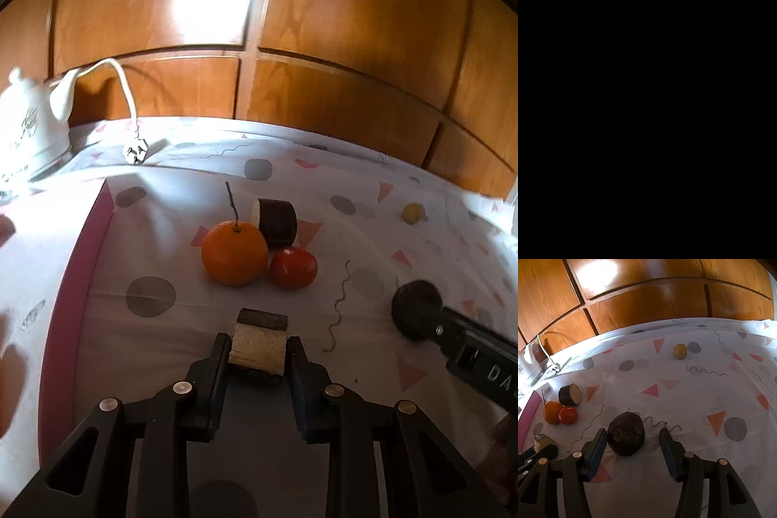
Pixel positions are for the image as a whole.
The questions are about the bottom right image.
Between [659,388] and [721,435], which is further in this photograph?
[659,388]

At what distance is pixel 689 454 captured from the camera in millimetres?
76

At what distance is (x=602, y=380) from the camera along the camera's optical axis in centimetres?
21.4

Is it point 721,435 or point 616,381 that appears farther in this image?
point 616,381

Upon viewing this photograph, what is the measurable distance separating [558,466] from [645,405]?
121 mm

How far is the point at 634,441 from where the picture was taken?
0.10m

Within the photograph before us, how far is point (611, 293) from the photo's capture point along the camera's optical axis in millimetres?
283

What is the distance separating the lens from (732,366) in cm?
17.5

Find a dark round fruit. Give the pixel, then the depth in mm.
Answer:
(626, 434), 101 mm

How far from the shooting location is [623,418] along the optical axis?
111mm

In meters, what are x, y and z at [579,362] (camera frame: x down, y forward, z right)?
(-0.067, 0.266, -0.166)

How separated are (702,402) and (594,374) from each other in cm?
20.7

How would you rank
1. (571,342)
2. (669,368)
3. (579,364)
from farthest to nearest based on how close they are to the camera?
(571,342) → (579,364) → (669,368)

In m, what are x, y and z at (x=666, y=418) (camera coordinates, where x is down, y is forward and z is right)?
(0.033, 0.136, 0.022)

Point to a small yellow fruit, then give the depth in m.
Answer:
(680,351), 0.205 m

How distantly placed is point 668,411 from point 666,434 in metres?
0.04

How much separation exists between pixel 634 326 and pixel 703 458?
14.45 inches

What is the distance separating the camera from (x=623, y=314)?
33.0cm

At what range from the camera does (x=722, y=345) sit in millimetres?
215
